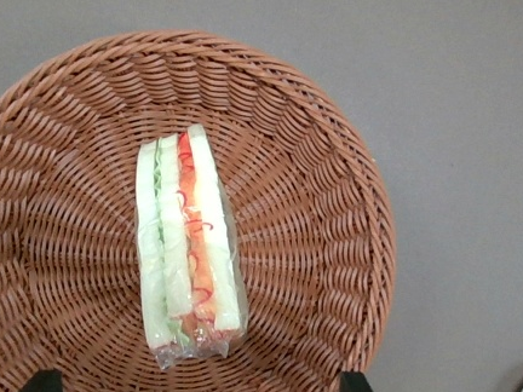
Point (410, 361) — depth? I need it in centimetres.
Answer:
Approximately 36.3 centimetres.
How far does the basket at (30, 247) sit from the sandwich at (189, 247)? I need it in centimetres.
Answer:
Just about 14.5 centimetres.
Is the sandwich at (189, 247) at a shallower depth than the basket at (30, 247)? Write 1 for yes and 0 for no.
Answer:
1
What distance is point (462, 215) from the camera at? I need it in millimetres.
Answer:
Point (462, 215) sits about 367 millimetres away.
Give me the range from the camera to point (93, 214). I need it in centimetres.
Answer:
It's roughly 32.9 centimetres from the lens.
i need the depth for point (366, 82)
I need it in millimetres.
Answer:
That's 360 millimetres.
